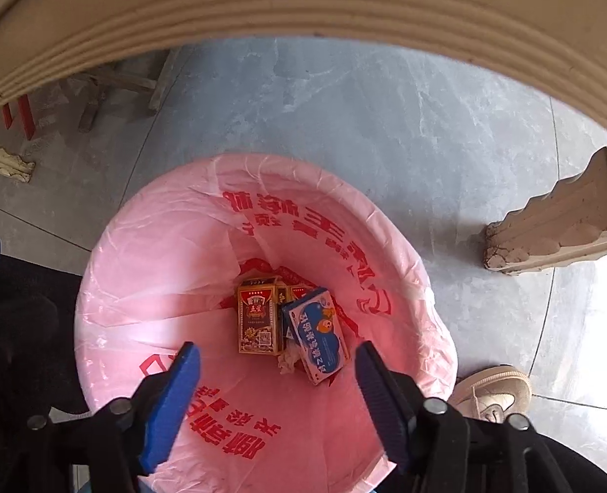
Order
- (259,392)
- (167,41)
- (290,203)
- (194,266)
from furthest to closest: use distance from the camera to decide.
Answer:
(259,392)
(194,266)
(290,203)
(167,41)

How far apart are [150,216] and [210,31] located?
0.142 m

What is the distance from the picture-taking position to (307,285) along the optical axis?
397mm

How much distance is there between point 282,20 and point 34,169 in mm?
949

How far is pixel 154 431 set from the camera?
6.3 centimetres

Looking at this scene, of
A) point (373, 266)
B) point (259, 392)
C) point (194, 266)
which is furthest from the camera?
point (259, 392)

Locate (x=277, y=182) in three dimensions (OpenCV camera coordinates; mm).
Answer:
(-16, -41, 190)

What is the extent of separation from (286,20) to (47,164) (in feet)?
2.875

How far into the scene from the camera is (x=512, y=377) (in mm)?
316

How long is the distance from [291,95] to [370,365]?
50.8 centimetres

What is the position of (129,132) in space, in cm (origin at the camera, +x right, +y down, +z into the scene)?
(-37.1, -25.9, 55.3)

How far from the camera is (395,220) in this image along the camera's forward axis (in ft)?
1.419

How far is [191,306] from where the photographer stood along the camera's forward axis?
0.315 metres

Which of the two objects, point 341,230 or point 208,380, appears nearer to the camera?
point 341,230

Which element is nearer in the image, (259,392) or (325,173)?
(325,173)

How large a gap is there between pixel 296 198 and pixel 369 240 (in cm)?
6.0

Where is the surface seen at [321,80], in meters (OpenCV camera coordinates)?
(0.038, -0.304, 0.496)

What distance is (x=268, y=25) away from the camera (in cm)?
10.0

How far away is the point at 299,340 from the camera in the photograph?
35.4cm

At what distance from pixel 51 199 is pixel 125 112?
0.298 m

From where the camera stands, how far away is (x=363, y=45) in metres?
0.500

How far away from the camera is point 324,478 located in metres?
0.161

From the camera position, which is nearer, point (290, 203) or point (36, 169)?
point (290, 203)
